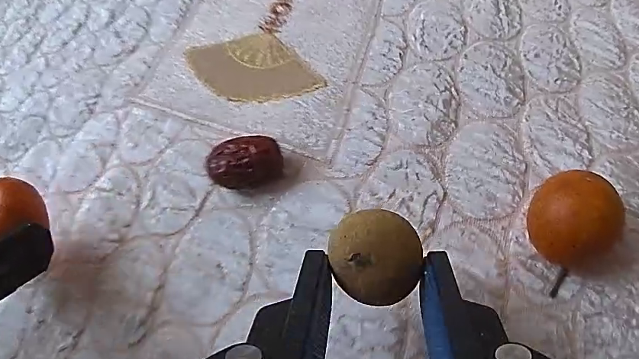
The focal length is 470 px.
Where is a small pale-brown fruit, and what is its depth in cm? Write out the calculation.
Location: (372, 245)
Endpoints: (375, 209), (375, 305)
Apparent size = 305 - 209 = 96 px
Real size: about 2.4 cm
Distance from the camera = focal length * real size / apparent size = 470 * 2.4 / 96 = 11.8 cm
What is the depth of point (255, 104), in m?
0.199
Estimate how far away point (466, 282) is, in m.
0.149
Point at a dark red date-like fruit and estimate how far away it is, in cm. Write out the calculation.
Location: (246, 161)
Endpoints: (206, 169), (283, 156)
Apparent size = sqrt((283 - 206)^2 + (169 - 156)^2) = 78 px
Real size: about 2.9 cm
Distance from the camera = focal length * real size / apparent size = 470 * 2.9 / 78 = 17.5 cm
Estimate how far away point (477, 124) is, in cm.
18.5
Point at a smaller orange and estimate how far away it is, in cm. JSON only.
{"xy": [576, 213], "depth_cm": 13.1}
